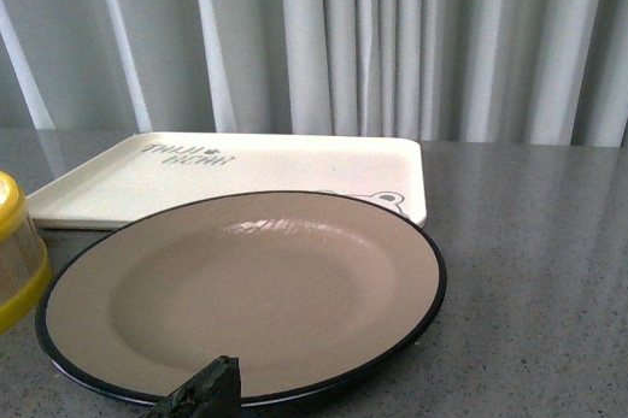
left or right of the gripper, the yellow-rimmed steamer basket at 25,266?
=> Left
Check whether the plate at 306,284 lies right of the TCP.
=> No
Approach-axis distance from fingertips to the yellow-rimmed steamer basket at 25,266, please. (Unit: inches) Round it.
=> 8 inches
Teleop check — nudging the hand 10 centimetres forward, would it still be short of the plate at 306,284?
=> Yes
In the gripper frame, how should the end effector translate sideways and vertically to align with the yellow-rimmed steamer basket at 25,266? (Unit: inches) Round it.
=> 10 inches left and 4 inches down
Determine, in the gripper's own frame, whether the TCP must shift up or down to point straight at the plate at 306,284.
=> Down
